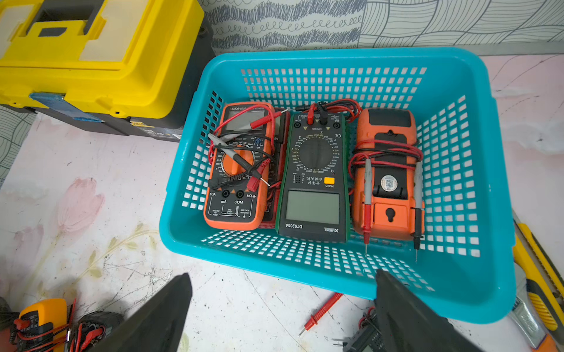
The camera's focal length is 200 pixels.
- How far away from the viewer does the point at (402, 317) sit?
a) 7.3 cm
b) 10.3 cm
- a
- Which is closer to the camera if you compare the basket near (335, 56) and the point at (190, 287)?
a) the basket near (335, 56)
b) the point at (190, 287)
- b
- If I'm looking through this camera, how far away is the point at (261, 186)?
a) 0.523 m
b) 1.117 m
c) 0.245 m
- c
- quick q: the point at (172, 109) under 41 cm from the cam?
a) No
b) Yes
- b
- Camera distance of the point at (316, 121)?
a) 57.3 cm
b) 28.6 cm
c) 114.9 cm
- b
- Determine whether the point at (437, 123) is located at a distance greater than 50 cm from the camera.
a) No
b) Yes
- a
